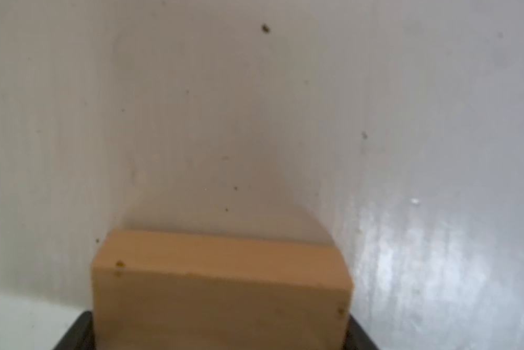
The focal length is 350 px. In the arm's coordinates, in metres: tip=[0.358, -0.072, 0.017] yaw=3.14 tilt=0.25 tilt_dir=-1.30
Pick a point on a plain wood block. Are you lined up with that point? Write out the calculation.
Plain wood block: at (226, 308)
Where the gripper would land: (217, 329)
Offset right in the picture ~ 0.003 m
Offset up in the picture ~ 0.016 m
Picture right, in the arm's axes = (cos(yaw), sin(yaw)) = (cos(3.14), sin(3.14)) = (-1.000, 0.002)
Picture up, in the arm's axes = (-sin(yaw), cos(yaw)) = (-0.002, -1.000)
Move = offset right * picture right + offset up * picture up = 0.003 * (-1.000, 0.002) + 0.016 * (-0.002, -1.000) = (-0.003, -0.016) m
Target = tip + move = (0.358, -0.072) + (-0.003, -0.016) = (0.355, -0.088) m
Distance to move = sqrt((-0.003)**2 + (-0.016)**2) = 0.016 m
Lined up (within 0.02 m)? 0.016 < 0.02, so yes
